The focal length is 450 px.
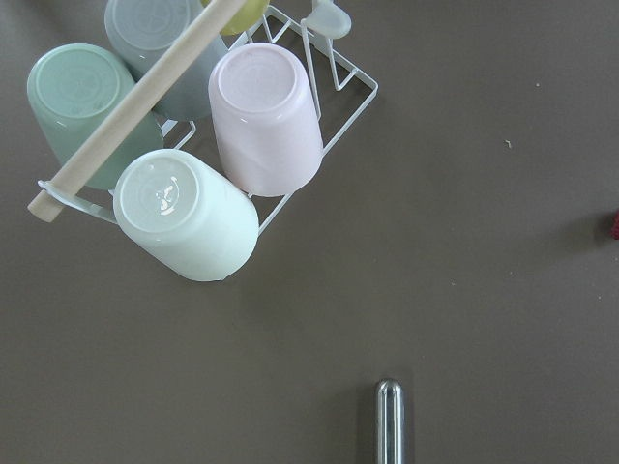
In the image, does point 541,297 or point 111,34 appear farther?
point 541,297

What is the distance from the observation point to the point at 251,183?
303mm

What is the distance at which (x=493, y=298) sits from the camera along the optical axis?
15.36 inches

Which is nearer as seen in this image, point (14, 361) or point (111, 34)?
point (111, 34)

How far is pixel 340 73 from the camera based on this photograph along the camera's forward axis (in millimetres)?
418

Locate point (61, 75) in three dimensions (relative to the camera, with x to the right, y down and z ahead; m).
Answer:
(-0.142, -0.091, 0.256)

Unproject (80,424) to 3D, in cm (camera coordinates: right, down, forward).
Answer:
(-19.7, 16.4, 38.6)

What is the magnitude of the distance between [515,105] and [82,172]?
1.191 ft

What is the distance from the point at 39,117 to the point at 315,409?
297 millimetres

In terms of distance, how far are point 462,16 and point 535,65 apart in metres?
0.081

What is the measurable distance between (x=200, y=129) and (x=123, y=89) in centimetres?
15.5

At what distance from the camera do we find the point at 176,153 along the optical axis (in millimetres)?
250

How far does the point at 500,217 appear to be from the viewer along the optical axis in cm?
39.8

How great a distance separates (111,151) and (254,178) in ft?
0.295

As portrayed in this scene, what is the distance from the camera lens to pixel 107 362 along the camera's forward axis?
1.286 ft

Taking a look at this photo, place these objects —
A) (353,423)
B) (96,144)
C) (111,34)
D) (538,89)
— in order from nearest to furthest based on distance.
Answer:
(96,144), (111,34), (353,423), (538,89)

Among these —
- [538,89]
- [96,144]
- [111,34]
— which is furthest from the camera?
[538,89]

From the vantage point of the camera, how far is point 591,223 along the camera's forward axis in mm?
396

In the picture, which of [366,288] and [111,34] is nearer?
[111,34]

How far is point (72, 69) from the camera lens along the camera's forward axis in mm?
257

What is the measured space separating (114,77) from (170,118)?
0.076 meters

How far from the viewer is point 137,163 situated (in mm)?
250

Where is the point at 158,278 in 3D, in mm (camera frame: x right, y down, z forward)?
(-135, 39, 400)
